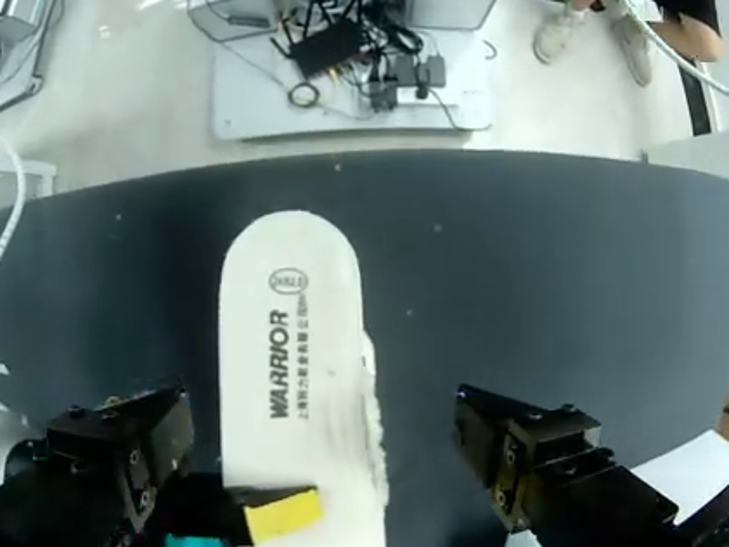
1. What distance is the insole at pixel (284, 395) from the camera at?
6.3 inches
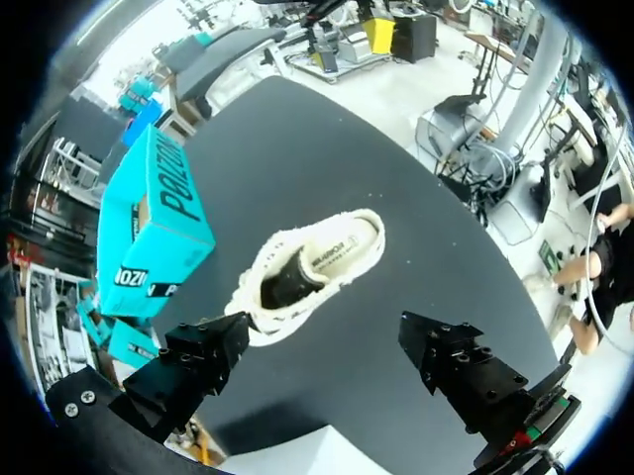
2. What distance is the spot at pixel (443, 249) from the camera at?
10.6 inches
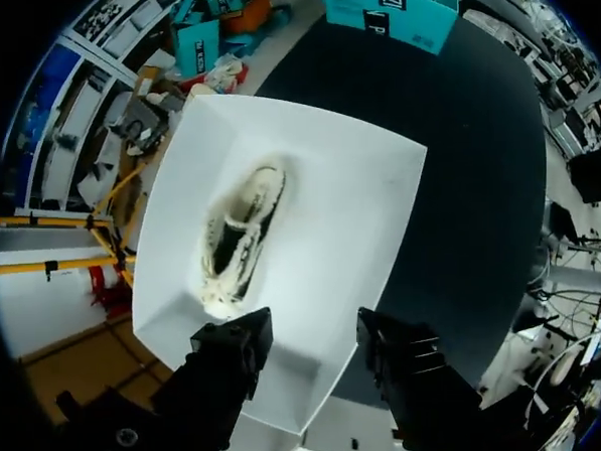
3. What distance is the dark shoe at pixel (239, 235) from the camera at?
10.0 inches
